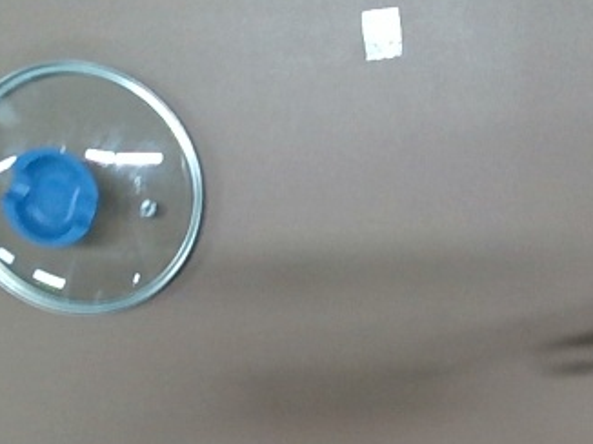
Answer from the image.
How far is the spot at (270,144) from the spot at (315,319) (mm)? 126 mm.
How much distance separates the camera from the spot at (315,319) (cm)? 50.4 cm.
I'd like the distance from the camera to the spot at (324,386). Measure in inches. 20.1 in.
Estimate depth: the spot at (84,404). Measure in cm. 52.6 cm.
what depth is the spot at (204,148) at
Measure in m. 0.496 m.
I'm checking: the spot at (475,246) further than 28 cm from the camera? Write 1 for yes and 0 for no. 1
